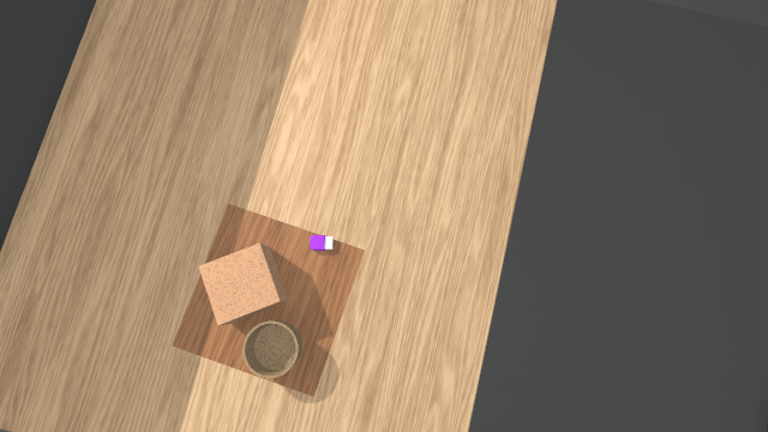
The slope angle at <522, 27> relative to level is 0°.
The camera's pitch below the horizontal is 80°.
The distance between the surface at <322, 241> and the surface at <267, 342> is 20 centimeters.
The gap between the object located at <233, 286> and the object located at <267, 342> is 2 centimeters.
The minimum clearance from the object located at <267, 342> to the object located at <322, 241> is 14 centimeters.
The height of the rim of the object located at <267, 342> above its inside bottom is 5 centimeters.
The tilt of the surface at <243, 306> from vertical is 89°.
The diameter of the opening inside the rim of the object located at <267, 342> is 9 centimeters.
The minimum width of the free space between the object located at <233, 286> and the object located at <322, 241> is 7 centimeters.
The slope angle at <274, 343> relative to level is 0°.
